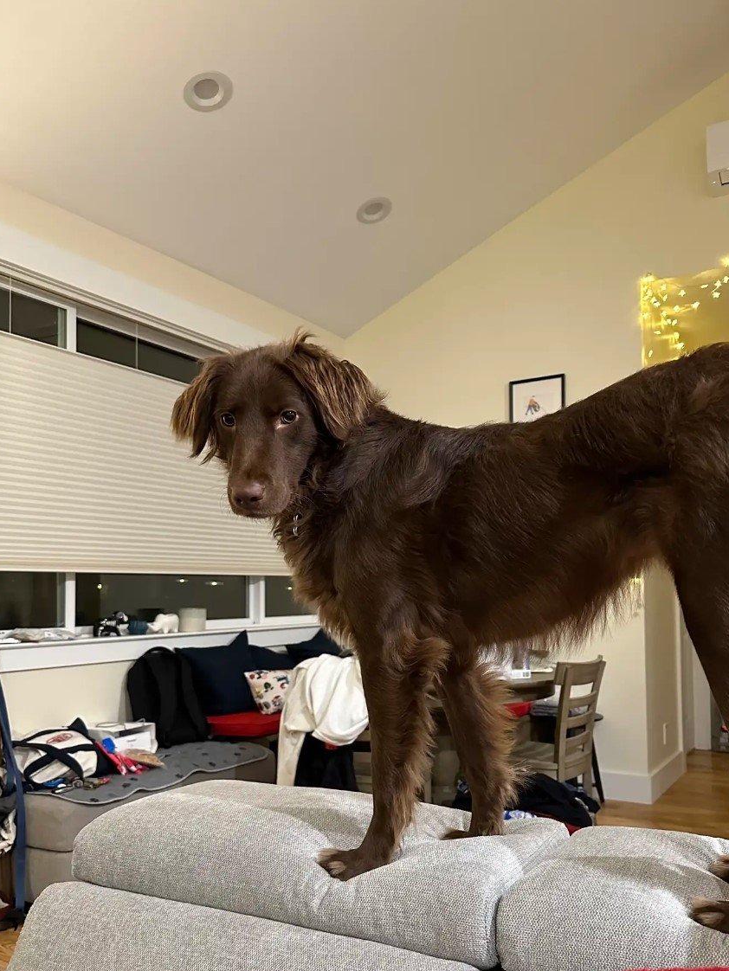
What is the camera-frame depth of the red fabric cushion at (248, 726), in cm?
426.6
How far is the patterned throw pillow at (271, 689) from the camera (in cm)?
447.5
